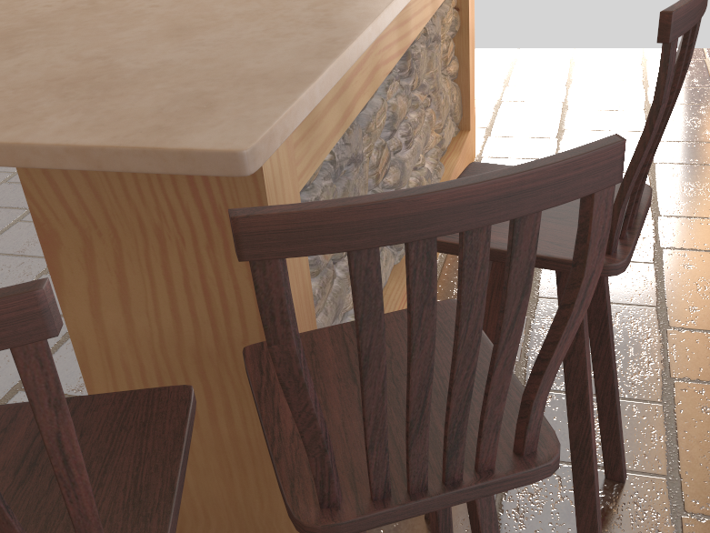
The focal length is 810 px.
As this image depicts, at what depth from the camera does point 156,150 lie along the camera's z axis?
108 cm

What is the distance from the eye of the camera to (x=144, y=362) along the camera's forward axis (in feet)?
5.91

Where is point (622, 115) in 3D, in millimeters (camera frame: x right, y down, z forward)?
(1451, -817, 4369)

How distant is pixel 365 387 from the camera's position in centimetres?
89

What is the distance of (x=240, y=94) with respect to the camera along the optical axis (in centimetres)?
124

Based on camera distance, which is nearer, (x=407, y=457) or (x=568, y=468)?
(x=407, y=457)

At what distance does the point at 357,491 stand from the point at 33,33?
1.24 m

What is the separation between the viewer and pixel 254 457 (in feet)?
6.12

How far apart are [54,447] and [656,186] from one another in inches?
132

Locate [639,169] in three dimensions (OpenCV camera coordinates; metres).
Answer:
(0.50, -0.17, 1.40)

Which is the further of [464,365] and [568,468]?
[568,468]

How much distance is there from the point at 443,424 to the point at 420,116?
1.97 m

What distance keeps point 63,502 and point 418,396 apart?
0.52 metres

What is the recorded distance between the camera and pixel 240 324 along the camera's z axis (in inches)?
65.5

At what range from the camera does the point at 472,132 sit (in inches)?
153

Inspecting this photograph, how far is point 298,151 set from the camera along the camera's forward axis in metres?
1.63

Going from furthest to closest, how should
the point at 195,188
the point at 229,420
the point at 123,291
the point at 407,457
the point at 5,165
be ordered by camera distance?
the point at 229,420, the point at 123,291, the point at 195,188, the point at 5,165, the point at 407,457

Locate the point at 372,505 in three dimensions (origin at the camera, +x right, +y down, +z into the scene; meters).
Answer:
(0.02, 0.31, 1.04)

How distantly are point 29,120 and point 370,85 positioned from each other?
1061 millimetres

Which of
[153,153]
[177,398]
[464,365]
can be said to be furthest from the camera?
[177,398]

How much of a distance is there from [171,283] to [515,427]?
819 millimetres

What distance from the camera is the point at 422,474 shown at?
1028 millimetres

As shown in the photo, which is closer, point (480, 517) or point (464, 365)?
point (464, 365)
